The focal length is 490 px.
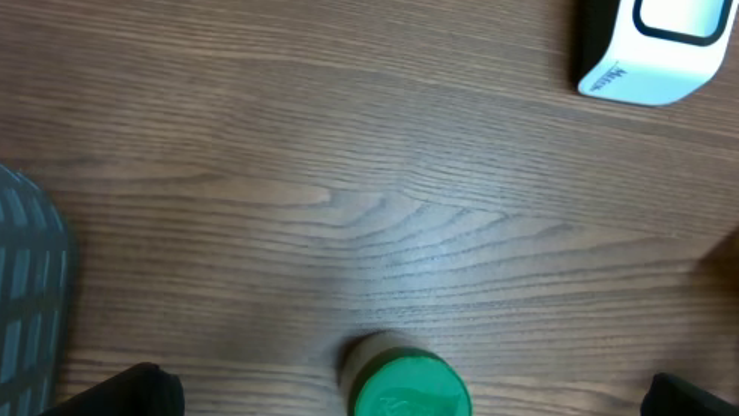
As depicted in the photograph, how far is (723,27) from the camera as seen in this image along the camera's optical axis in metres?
0.321

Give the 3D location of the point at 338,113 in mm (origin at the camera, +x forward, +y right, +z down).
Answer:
(353, -21, -67)

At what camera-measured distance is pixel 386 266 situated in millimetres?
345

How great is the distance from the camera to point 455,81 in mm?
367

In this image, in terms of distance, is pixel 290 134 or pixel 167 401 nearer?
pixel 167 401

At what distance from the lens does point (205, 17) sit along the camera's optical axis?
1.142 ft

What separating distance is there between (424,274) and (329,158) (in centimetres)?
10.6

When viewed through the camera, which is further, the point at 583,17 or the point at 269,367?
the point at 583,17

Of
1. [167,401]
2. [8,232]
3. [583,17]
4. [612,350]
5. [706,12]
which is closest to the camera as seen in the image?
[167,401]

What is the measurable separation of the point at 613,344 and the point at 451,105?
223 mm

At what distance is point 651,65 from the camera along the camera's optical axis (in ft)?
1.066

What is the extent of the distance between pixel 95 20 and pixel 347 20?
168 millimetres

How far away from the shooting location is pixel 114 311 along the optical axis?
321 mm

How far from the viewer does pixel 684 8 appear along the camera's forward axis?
31.8cm

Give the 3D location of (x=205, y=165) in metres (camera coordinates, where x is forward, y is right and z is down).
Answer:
(0.338, -0.110, -0.028)

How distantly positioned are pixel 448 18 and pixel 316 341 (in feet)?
0.843

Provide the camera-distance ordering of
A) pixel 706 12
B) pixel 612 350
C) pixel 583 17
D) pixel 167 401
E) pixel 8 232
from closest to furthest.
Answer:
pixel 167 401 → pixel 8 232 → pixel 706 12 → pixel 612 350 → pixel 583 17

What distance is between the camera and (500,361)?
0.349 m

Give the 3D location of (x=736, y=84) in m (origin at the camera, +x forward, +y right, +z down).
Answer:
(0.399, 0.318, -0.107)

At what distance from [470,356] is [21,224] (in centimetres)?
27.6

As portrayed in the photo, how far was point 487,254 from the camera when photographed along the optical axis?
356mm

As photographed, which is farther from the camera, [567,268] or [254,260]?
[567,268]

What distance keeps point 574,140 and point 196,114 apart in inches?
11.03
